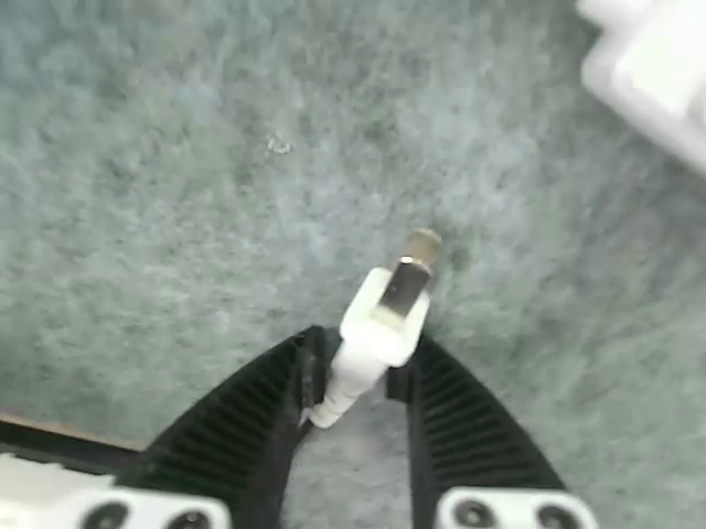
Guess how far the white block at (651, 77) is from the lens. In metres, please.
0.070
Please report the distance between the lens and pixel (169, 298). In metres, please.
0.115
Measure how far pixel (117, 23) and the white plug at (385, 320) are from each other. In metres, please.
0.070
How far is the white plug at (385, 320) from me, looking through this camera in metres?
0.091
